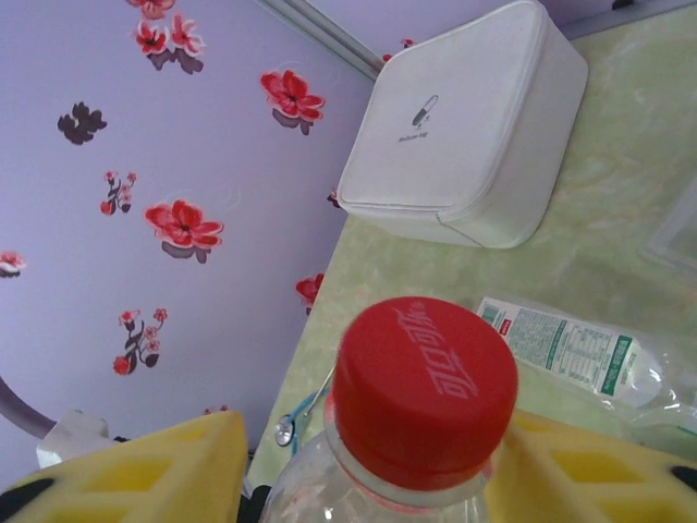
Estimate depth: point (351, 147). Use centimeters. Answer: 76.7
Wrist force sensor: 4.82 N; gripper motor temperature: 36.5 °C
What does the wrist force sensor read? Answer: The wrist force sensor reads 4.82 N.
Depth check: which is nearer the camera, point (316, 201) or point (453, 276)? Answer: point (453, 276)
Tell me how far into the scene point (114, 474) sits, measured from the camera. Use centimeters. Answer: 6.8
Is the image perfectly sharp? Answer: No, it's somewhat soft and grainy.
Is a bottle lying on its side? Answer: Yes, a clear bottle is lying on its side.
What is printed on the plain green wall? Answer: The wall is pale purple, with flowers.
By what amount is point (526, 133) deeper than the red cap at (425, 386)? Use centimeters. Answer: 31.0
